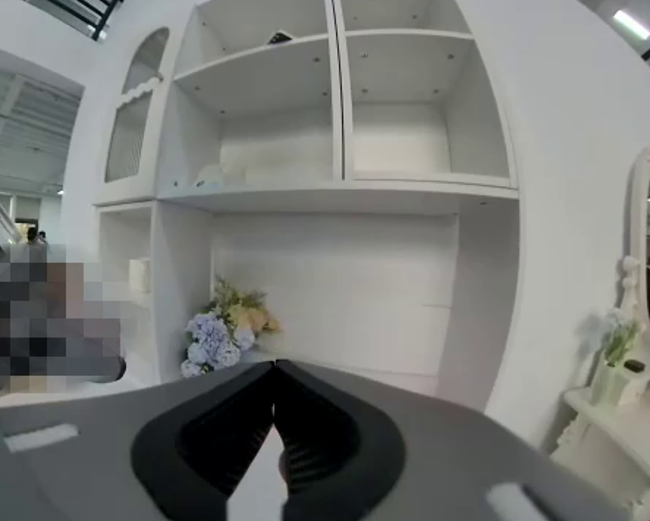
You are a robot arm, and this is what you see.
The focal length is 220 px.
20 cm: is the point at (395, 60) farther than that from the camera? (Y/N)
Y
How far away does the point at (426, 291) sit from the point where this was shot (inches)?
22 in
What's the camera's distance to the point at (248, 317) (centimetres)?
54 cm
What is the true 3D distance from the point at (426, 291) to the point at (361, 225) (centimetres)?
24 cm
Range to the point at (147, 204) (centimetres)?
40 cm
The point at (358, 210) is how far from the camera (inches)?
21 in
